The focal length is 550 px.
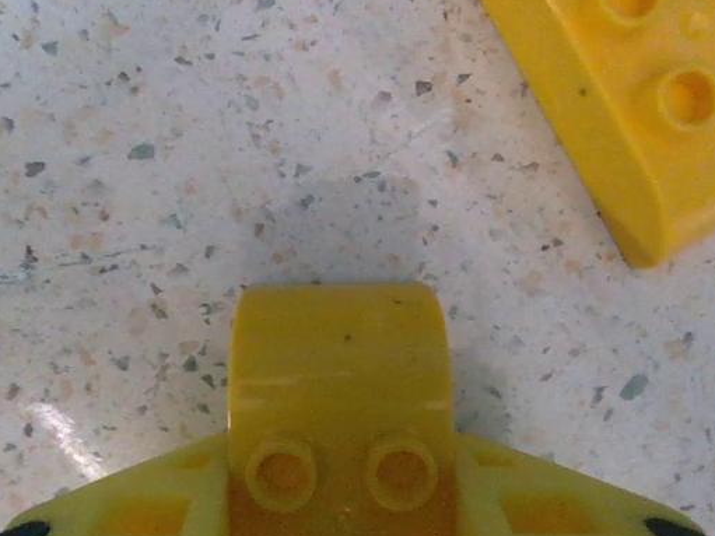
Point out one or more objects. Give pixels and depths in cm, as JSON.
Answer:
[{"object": "yellow lego", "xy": [340, 365], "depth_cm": 7.8}]

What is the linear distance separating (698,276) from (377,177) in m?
0.059

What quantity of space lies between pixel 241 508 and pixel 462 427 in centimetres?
4.1

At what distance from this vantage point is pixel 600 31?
7.6cm

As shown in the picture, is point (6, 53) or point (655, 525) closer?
point (655, 525)

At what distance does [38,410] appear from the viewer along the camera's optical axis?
93mm

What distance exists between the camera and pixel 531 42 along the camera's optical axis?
0.282 feet

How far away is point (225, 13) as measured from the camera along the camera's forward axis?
9.1cm

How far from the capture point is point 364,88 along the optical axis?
93mm

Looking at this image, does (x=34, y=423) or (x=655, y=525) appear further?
(x=34, y=423)

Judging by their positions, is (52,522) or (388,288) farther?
(388,288)

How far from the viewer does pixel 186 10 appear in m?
0.091

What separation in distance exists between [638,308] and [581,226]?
18mm

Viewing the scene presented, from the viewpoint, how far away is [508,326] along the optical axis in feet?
0.317

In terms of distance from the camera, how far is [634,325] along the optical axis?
98 millimetres

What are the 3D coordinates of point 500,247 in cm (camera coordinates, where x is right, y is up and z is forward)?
(2.5, 0.4, 9.6)

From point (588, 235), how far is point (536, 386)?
2.8 centimetres

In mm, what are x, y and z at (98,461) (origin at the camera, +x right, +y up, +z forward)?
(-45, -34, 94)
